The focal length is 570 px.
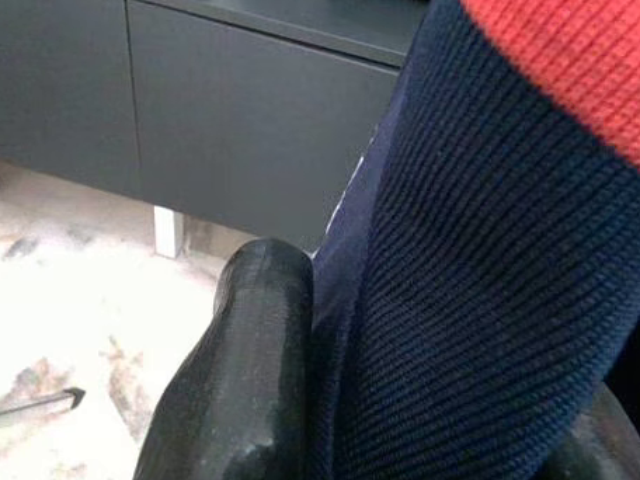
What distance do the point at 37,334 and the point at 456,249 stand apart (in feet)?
3.198

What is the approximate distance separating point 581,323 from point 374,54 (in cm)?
56.6

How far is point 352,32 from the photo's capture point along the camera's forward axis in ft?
1.911

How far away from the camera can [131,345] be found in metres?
0.910

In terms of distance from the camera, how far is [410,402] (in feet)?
0.186

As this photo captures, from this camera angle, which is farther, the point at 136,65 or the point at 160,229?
the point at 160,229

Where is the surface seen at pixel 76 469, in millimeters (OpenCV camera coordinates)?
(-334, 314, 776)

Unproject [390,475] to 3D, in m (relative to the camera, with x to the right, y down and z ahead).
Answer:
(0.007, 0.024, 0.058)

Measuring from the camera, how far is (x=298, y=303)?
70 mm

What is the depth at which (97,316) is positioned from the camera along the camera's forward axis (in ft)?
3.079

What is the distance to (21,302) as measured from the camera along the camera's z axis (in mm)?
934

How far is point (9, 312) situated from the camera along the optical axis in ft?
3.013

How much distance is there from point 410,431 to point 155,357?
904 mm

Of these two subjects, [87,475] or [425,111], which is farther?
[87,475]

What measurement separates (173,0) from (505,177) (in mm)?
622

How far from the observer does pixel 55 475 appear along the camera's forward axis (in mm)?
767

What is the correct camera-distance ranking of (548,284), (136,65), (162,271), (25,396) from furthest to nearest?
(162,271)
(25,396)
(136,65)
(548,284)

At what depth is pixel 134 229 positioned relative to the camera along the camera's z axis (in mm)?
1073

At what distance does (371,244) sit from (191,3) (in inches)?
23.69

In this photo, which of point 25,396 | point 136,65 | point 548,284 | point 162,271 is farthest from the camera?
point 162,271

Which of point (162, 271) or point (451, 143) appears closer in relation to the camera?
point (451, 143)

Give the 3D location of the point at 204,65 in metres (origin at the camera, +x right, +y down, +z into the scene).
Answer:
(-0.132, -0.200, 0.640)
